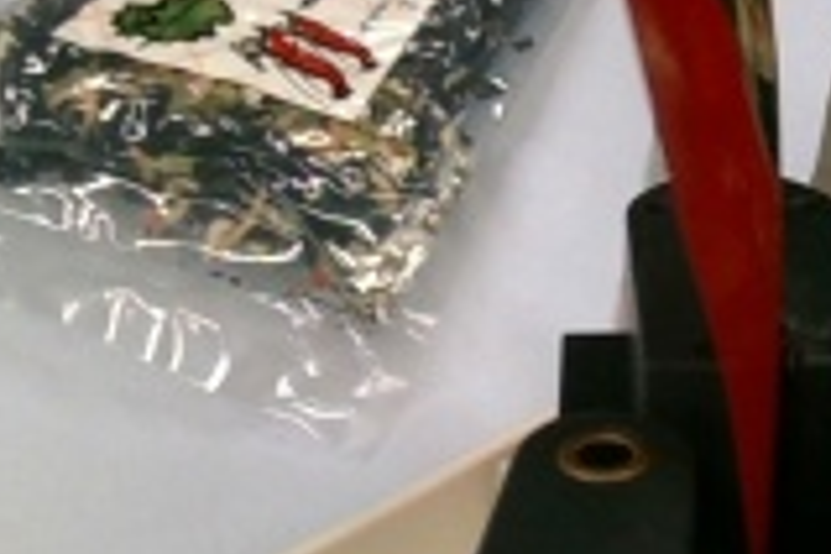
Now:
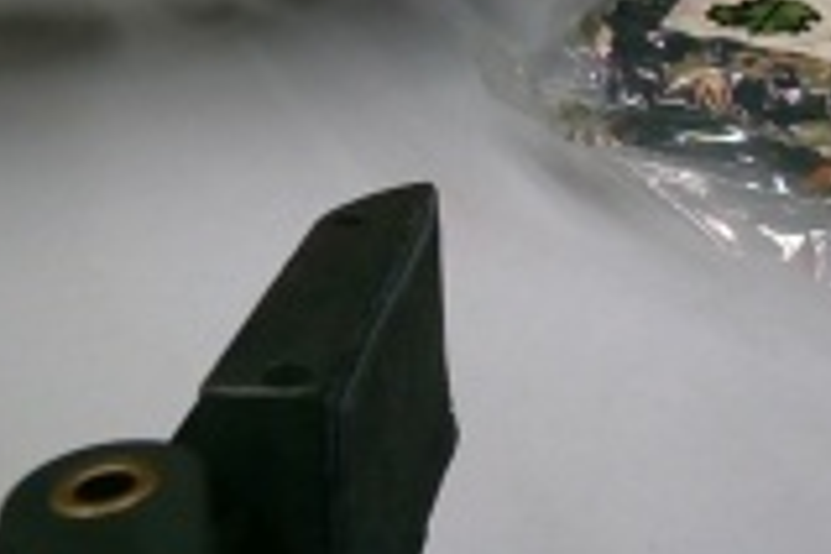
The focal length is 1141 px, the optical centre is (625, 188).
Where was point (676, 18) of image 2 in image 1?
[77, 24]
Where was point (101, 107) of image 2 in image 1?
out of view
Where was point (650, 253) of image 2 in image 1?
out of view
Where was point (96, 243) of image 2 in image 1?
out of view
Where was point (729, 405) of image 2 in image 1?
out of view
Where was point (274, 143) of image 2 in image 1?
out of view
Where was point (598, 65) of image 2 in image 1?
out of view
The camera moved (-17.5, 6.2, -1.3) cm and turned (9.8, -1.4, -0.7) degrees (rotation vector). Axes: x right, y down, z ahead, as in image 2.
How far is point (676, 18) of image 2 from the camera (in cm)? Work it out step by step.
Same point in image 1: (77, 24)
Lens distortion: small
With the camera's turn undone = (77, 24) rotated by (-9.8, 1.4, 0.7) degrees = (117, 215)
Disparity in x = 117 - 676 = -559 px
Pixels from centre = 117 - 625 = -508 px
Depth = (focal length · move right - pixels from centre · move ahead) / disparity = (1141 · (-17.5) - (-508) · (-1.3)) / (-559) = (-19967.5 - 660.4) / (-559) = -20627.9 / (-559) = 36.9 cm
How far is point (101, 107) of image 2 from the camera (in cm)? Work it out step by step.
Same point in image 1: out of view, so can't triangulate
Depth ≈ 35.2 cm
